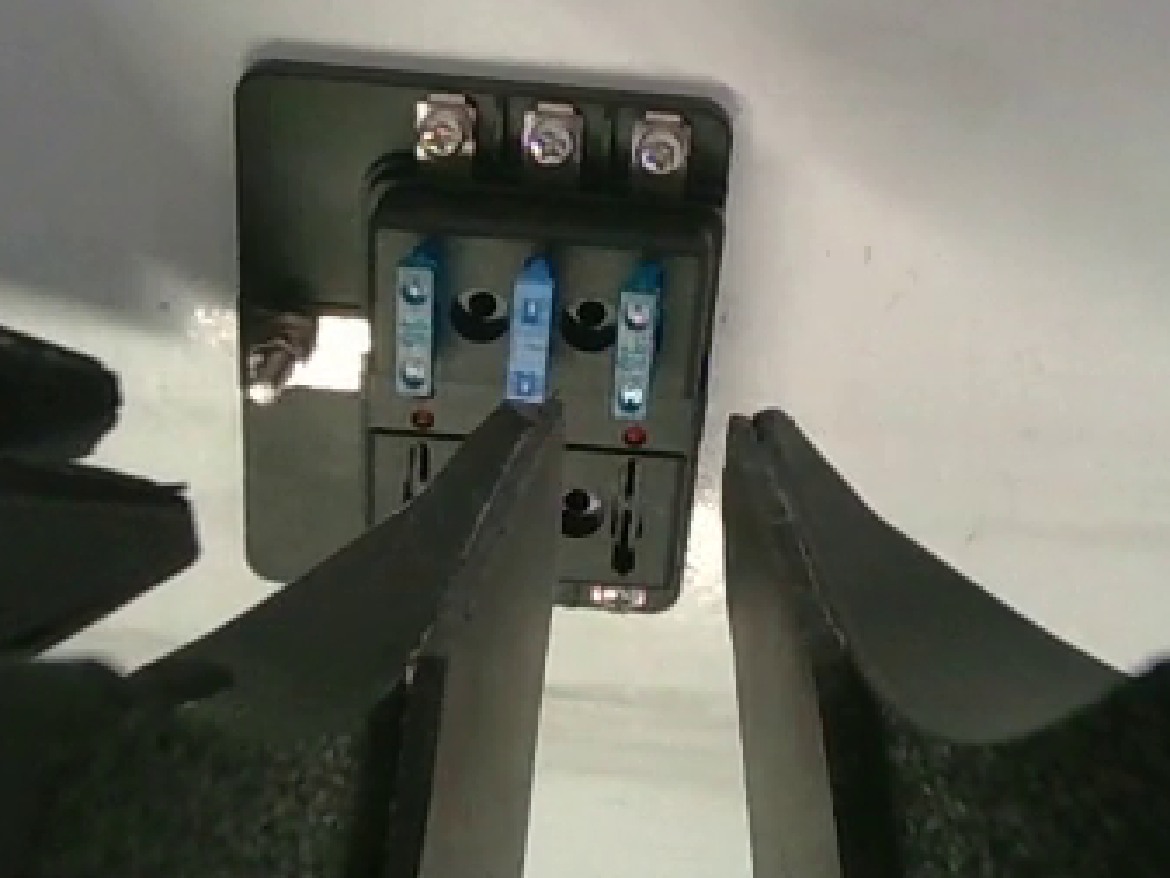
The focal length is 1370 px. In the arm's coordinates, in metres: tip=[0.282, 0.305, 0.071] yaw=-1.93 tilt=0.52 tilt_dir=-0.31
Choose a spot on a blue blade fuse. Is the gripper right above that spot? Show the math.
Blue blade fuse: pixel (536, 286)
Spot straight below the gripper: (635, 287)
Gap right in the image ≈ -0.013 m
Gap up in the image ≈ 0.000 m
Image right, in the arm's axes = (cos(yaw), sin(yaw)) = (cos(-1.93), sin(-1.93)) = (-0.352, -0.936)
Image up, in the arm's axes = (-sin(yaw), cos(yaw)) = (0.936, -0.352)
Move = gap right × image right + gap up × image up = -0.013 × (-0.352, -0.936) + 0.000 × (0.936, -0.352) = (0.005, 0.012) m
Goal = tip + move = (0.282, 0.305) + (0.005, 0.012) = (0.287, 0.317) m
Distance to move = √(0.005² + 0.012²) = 0.013 m
Lined up (within 0.02 m)? 0.013 < 0.02, so yes
